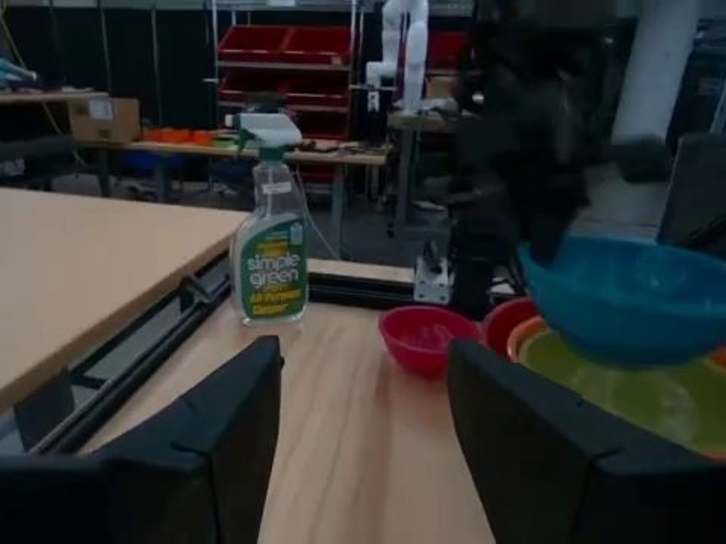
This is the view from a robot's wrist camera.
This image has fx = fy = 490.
Can you tell how far the small pink bowl at pixel 425,336 is from the camera (m)?
0.613 m
Is pixel 310,41 nearer to the point the photo was taken from than pixel 678,473? Return a boolean.
false
Quick one: how much further out is pixel 348,293 than pixel 59,411 (m)?
0.292 m
Estimate how far from the lens pixel 573,463 is. (Unit: m)
0.065 m
Work out how far pixel 105,165 is from the camera's viewpoint. (Unit: m)
3.119 m
In this picture, how far from the camera is pixel 357,120 (m)?
3.390 m
If I drew a straight line from the small pink bowl at pixel 425,336 to pixel 678,473, how long would it be (m)?
0.568 m
How much is the distance from pixel 310,41 to pixel 348,293 (m)?
3.117 m
